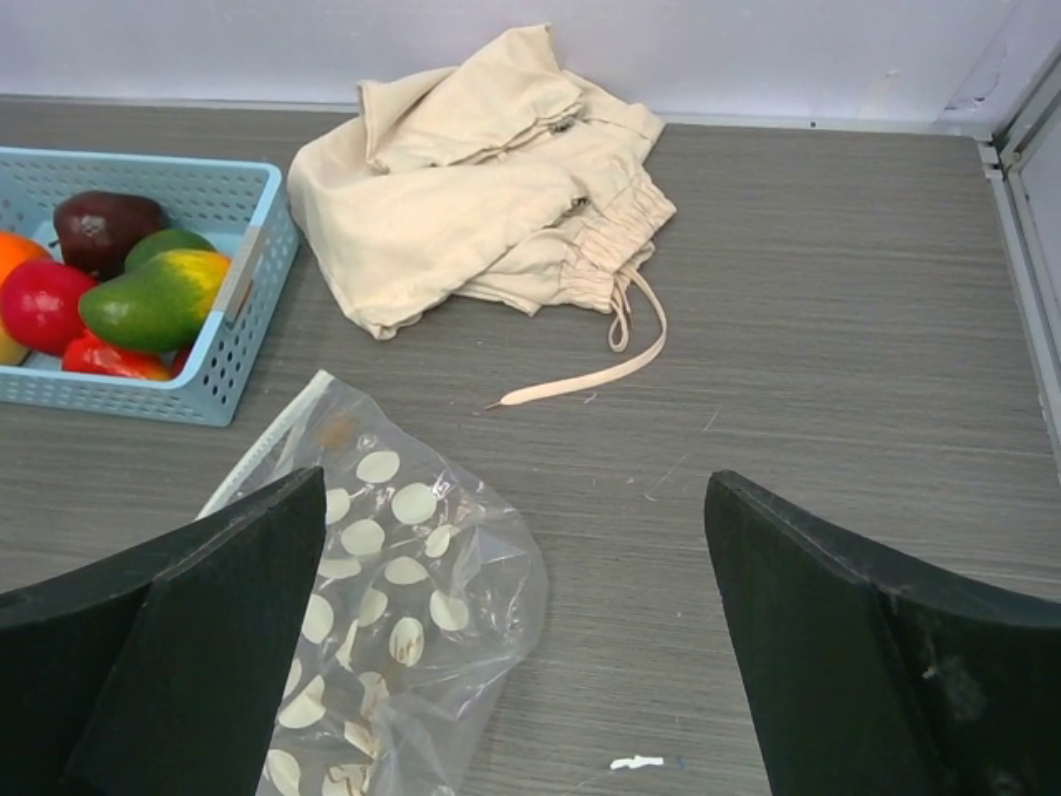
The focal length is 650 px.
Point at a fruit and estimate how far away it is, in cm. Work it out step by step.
Position in the image: (42, 291)
Edge pixels: (28, 347), (57, 262)
Span in pixels = √((57 − 28)² + (347 − 262)²) = 90 px
Real span ≈ 6.9 cm
Depth = focal length × real span ÷ span in pixels = 650 × 6.9 ÷ 90 = 49.8 cm
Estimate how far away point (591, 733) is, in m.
0.397
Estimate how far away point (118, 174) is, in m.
0.551
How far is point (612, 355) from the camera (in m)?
0.517
